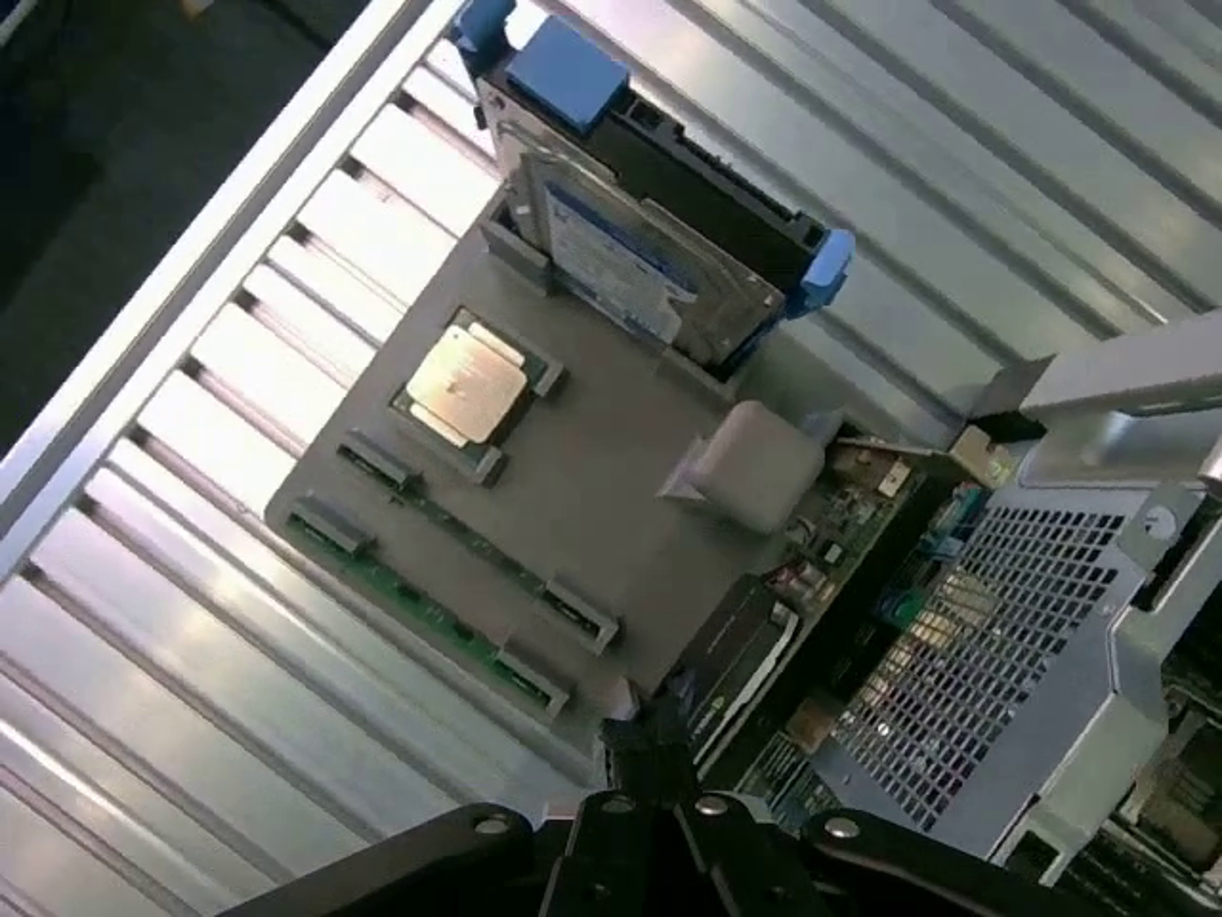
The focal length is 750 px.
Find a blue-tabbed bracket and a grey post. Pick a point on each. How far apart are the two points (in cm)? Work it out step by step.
Blue-tabbed bracket: pixel (571, 77), depth ~ 19.3 cm
Grey post: pixel (757, 470), depth ~ 20.7 cm
Gap in the image plane ~ 11.3 cm
Depth gap = 20.7 - 19.3 = 1.4 cm
Straight-line distance = sqrt(gap in the image plane**2 + depth gap**2) = sqrt(11.3**2 + 1.4**2) = 11.4 cm
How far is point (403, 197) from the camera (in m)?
0.353
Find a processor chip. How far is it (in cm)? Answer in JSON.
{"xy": [468, 383], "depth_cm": 32.8}
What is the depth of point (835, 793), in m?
0.259
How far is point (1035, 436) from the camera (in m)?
0.304
